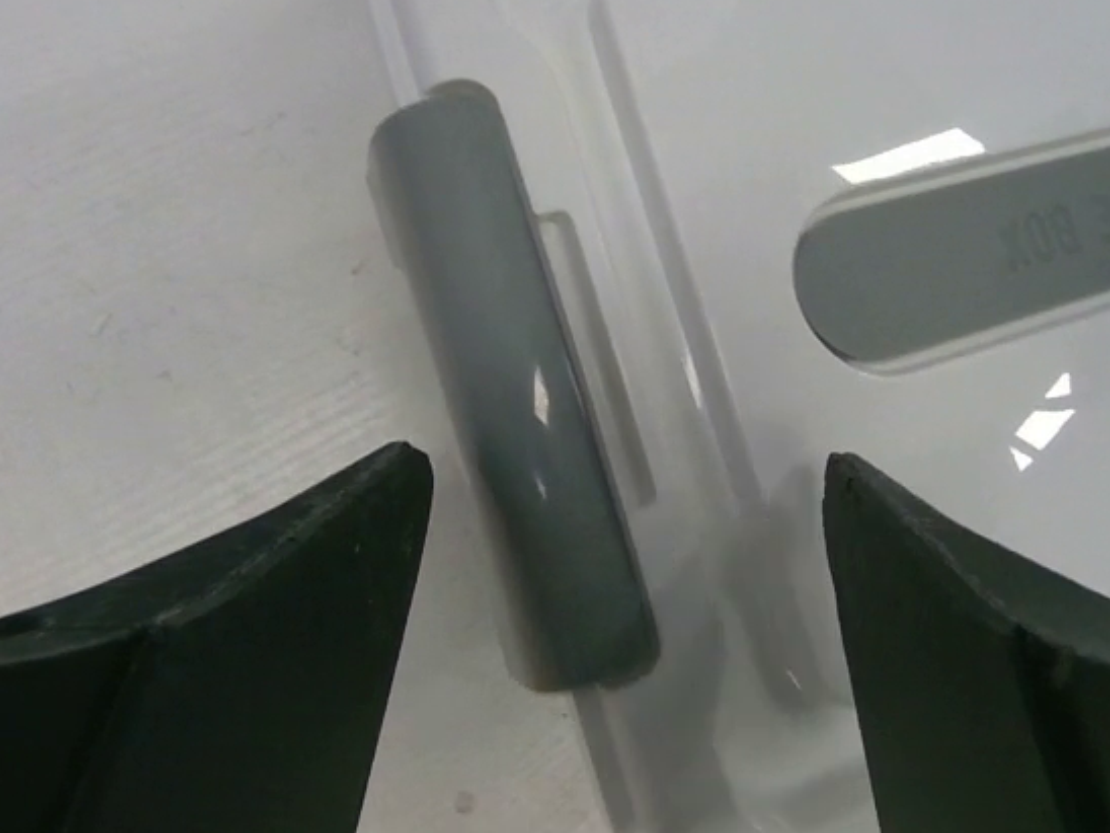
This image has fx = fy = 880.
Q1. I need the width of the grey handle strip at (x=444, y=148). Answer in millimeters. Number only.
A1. 22

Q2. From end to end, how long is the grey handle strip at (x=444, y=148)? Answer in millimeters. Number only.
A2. 103

